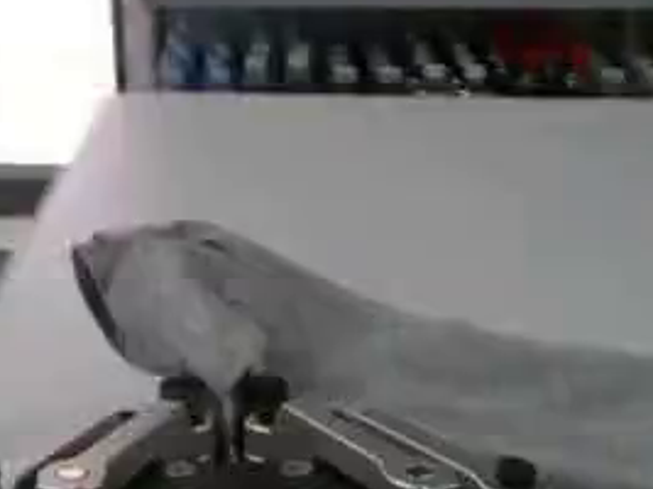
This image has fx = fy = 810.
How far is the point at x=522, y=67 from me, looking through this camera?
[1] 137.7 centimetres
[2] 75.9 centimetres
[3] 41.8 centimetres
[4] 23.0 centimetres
[1]

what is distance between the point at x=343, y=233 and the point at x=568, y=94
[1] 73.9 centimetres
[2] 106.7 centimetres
[2]

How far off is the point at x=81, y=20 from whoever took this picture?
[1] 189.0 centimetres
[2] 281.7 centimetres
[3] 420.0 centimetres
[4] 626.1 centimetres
[1]

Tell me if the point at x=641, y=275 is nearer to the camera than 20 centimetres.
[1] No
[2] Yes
[1]

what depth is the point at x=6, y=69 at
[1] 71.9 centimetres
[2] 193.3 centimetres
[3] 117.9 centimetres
[2]

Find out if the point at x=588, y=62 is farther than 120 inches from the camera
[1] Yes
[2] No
[2]

